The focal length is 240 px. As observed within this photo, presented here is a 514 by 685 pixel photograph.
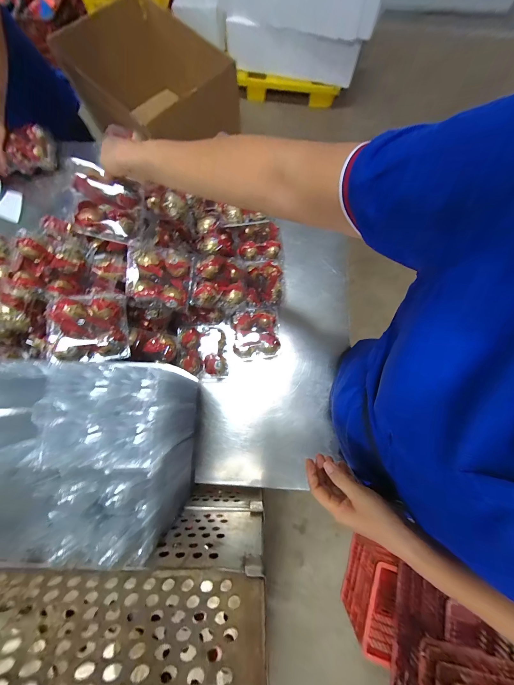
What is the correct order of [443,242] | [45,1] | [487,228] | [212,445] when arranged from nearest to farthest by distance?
[487,228]
[443,242]
[212,445]
[45,1]

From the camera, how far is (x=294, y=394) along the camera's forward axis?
54.9cm

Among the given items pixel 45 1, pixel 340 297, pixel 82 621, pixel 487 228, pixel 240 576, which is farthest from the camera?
pixel 45 1

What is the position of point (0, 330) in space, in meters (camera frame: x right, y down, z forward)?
(-0.472, -0.021, 0.442)

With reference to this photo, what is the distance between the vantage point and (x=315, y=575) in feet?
3.773

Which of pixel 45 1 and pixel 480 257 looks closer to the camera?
pixel 480 257

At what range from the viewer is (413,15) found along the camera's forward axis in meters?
1.321

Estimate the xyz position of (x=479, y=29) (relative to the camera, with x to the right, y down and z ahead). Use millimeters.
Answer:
(1342, -1888, 1445)

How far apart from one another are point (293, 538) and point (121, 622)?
1216 millimetres

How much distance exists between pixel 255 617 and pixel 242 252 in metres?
0.594

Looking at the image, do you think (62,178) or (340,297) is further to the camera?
(62,178)

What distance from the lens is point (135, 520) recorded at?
302 mm

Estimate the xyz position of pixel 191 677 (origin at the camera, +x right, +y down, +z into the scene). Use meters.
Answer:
(-0.050, 0.257, 0.184)

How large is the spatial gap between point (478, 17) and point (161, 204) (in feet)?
7.644

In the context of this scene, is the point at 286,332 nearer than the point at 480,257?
No

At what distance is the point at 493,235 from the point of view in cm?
16.5

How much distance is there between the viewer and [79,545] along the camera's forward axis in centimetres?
28.7

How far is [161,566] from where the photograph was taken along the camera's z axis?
0.974 ft

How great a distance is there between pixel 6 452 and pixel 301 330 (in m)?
0.519

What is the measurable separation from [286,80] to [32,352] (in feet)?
6.014

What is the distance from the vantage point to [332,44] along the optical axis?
1.151m

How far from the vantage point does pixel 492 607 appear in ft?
0.788

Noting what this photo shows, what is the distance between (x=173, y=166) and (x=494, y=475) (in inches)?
17.70
